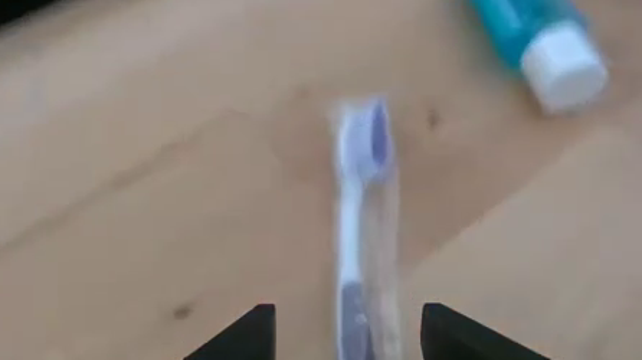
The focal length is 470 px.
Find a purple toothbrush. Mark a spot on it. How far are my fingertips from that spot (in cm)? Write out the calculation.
Where the fingertips would meet: pixel (346, 319), depth ≈ 11.0 cm
Purple toothbrush: pixel (360, 285), depth ≈ 13.9 cm
Forward = object depth - fingertip depth = 13.9 - 11.0 = 2.9 cm
Right of the fingertips ≈ 0.7 cm
Down from the fingertips ≈ -0.5 cm
Straight-line distance = √(forward² + right² + down²) = √(2.9² + 0.7² + (-0.5)²) = 3.0 cm
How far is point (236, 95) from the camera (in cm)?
18.0
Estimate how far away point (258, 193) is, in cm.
15.7
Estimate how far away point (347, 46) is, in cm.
18.9
